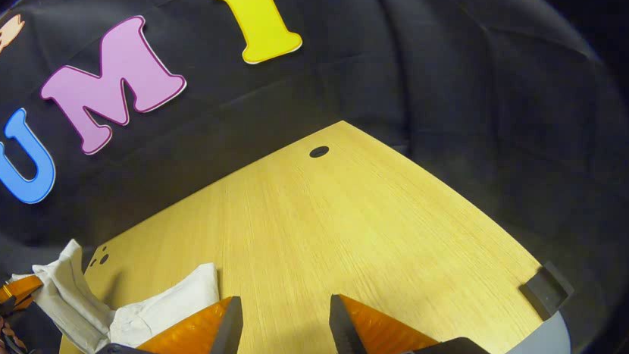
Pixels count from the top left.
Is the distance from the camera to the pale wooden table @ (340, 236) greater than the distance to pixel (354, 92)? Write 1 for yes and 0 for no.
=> 0
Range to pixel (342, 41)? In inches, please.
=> 22.8 inches.
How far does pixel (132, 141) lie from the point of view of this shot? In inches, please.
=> 21.2 inches.
